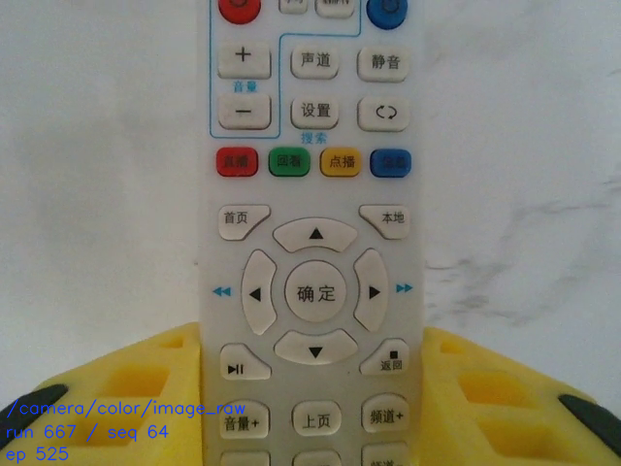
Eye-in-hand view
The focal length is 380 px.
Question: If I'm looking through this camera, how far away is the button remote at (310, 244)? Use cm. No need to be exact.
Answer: 8 centimeters

